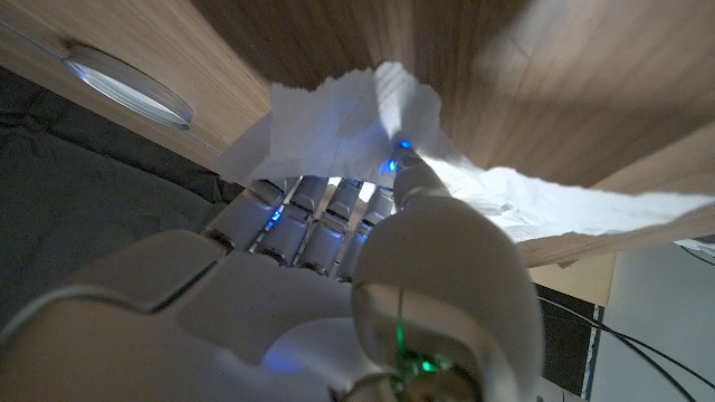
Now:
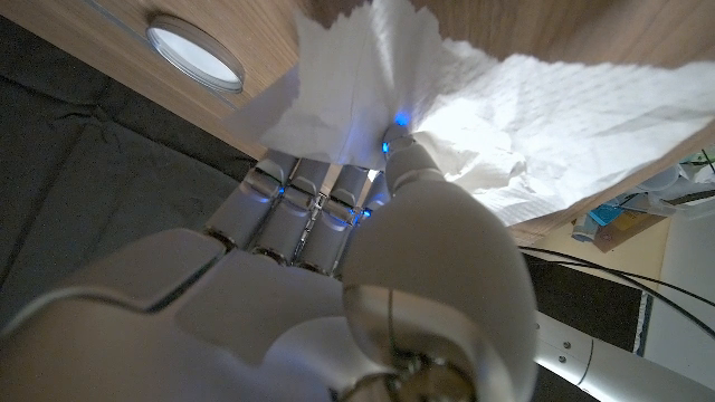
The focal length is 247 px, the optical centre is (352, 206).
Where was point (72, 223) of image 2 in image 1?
out of view
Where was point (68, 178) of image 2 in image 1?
out of view
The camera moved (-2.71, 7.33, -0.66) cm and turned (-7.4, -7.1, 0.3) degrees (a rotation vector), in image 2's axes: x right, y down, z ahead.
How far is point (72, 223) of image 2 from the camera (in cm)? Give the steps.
Match in image 1: out of view, so can't triangulate
Estimated depth ≈ 51.6 cm
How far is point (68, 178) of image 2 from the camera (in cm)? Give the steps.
Match in image 1: out of view, so can't triangulate
Estimated depth ≈ 49.1 cm
